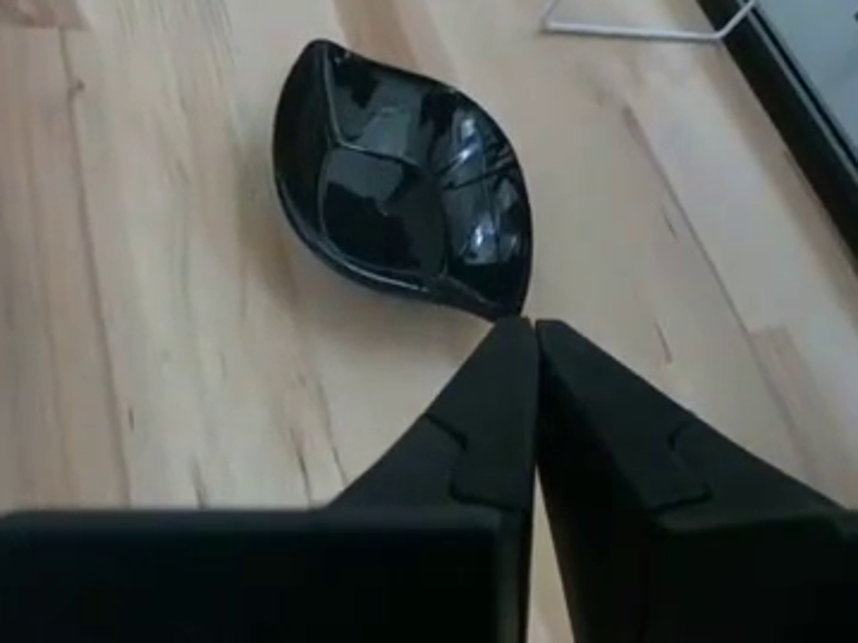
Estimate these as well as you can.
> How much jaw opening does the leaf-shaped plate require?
0.085 m
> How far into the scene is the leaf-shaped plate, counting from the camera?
0.247 m
